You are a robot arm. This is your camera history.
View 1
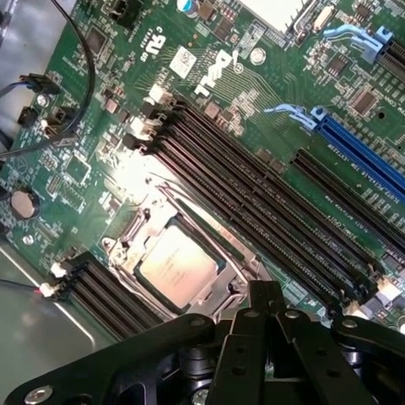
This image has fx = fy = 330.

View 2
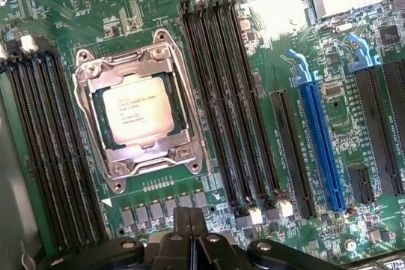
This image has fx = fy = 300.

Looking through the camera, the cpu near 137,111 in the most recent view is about 7.8 in away.
